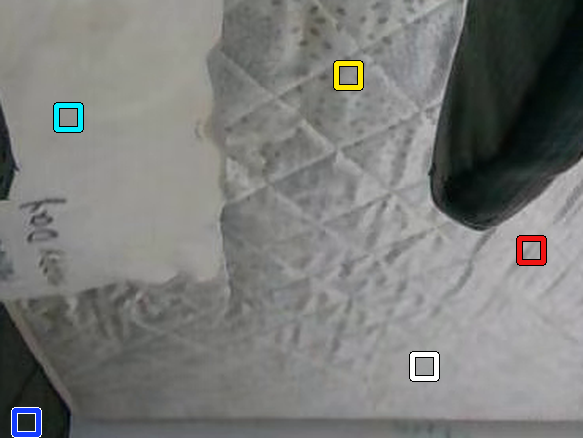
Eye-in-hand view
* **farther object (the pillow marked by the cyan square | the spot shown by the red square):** The spot shown by the red square
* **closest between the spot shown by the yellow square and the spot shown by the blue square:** The spot shown by the yellow square
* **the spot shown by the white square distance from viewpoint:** 114.5 cm
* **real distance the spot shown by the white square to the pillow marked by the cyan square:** 89.1 cm
